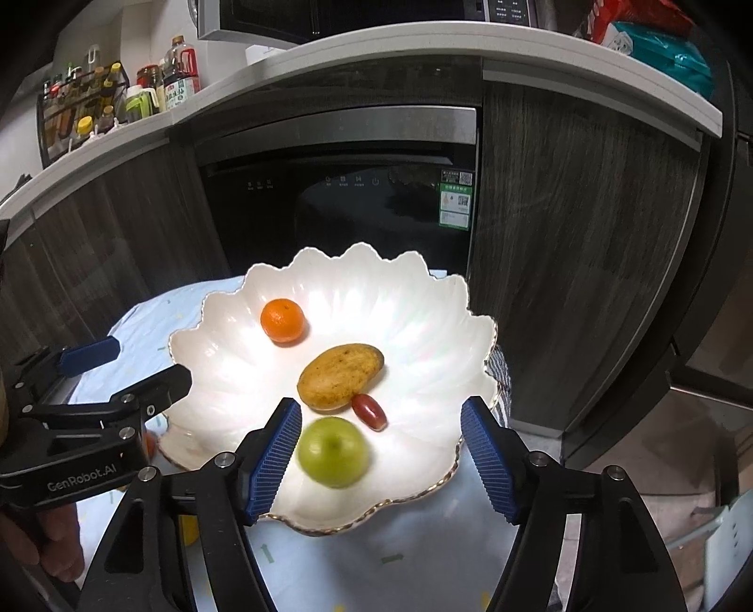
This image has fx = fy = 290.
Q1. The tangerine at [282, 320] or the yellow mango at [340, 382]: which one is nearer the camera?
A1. the yellow mango

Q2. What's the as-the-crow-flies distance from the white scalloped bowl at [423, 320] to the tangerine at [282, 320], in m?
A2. roughly 0.137 meters

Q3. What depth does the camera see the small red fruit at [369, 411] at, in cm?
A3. roughly 21.2 centimeters

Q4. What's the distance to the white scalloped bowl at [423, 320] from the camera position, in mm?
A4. roughly 273 millimeters

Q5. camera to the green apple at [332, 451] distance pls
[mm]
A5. roughly 161 millimeters

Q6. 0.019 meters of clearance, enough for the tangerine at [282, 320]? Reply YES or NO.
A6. NO

